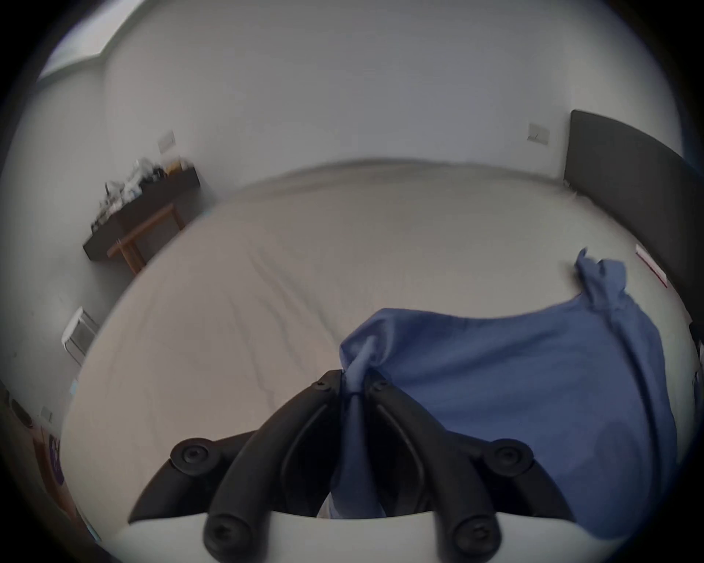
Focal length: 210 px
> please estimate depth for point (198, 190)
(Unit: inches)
40 inches
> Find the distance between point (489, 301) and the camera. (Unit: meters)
0.25 meters
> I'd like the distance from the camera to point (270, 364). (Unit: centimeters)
22 centimeters
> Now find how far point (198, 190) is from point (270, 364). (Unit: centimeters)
137 centimeters
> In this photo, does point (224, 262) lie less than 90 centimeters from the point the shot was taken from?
yes
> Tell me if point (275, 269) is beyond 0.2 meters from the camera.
yes
